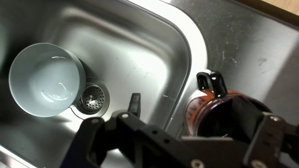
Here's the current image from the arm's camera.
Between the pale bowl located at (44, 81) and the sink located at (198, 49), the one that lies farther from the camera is the pale bowl.
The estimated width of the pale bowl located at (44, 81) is 18.0 centimeters.
